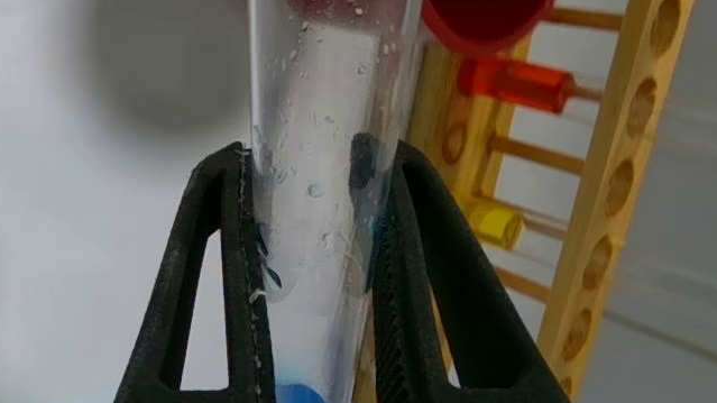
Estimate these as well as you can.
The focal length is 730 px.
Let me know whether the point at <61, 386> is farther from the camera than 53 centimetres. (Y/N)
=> N
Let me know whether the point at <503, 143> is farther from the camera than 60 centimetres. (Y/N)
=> N
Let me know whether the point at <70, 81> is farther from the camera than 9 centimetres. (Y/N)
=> Y
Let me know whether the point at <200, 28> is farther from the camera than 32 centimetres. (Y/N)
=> N
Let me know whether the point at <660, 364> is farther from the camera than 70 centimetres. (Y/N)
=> N
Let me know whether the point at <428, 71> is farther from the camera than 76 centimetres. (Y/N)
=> N
